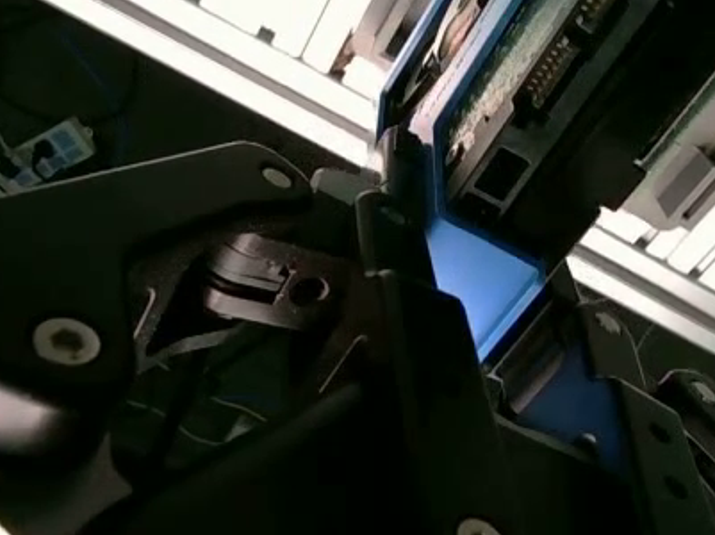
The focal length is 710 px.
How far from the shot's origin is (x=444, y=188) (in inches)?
5.42

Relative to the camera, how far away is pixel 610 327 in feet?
0.41

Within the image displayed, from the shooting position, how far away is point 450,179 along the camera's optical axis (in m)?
0.14

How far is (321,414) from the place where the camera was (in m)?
0.08

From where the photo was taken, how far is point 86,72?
1.24 m

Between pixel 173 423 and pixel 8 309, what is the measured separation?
5.141 ft

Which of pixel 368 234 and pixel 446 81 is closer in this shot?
pixel 368 234

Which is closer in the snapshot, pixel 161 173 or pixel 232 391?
pixel 161 173

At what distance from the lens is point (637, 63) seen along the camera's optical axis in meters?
0.11

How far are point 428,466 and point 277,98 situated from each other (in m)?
0.32

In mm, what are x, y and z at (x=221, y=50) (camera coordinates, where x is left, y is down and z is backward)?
(69, -111, -364)

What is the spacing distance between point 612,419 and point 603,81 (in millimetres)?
56

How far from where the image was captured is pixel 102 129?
1.29 metres

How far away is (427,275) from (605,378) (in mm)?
31

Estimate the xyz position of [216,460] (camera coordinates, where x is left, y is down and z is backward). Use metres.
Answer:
(0.014, 0.019, -0.071)

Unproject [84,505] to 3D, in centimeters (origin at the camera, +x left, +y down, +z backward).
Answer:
(2.6, 2.2, -6.8)

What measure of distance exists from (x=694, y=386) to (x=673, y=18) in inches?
2.45

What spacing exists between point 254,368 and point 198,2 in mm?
1230

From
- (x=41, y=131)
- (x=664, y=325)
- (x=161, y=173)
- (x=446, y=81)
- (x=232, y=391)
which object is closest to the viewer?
(x=161, y=173)

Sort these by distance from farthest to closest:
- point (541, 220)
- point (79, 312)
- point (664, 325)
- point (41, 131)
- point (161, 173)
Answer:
point (41, 131), point (664, 325), point (541, 220), point (161, 173), point (79, 312)

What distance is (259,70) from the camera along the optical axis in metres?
0.37

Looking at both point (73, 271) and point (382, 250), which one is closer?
point (73, 271)

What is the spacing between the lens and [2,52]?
1.24m
